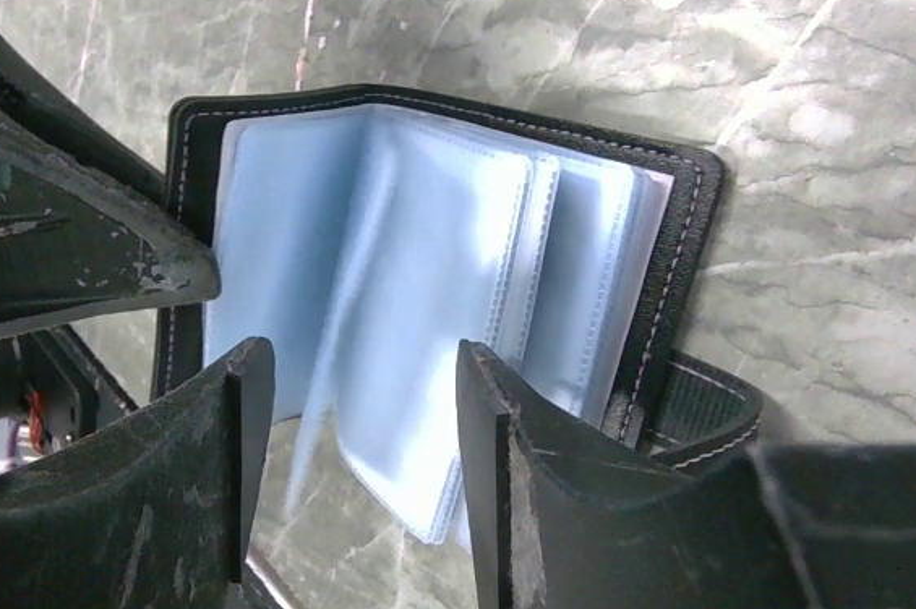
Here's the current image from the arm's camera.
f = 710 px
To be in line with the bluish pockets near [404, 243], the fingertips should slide 1cm right.
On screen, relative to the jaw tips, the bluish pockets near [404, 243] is higher.
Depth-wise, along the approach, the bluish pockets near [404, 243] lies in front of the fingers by 3cm.
